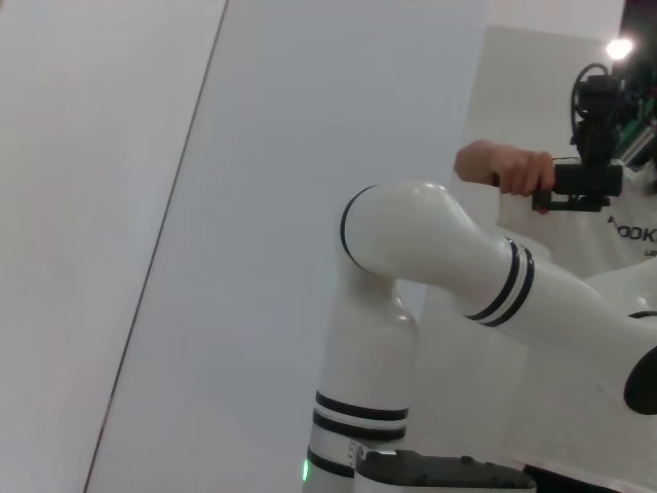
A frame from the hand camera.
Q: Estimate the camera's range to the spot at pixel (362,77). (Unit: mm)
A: 915 mm
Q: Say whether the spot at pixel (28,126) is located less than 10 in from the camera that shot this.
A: no
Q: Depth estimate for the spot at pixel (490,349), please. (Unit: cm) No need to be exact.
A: 160 cm
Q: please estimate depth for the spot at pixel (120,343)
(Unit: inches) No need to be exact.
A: 34 in
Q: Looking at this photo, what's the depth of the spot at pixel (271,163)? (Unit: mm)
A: 905 mm
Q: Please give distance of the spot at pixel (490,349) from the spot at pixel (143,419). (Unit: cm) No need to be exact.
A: 100 cm
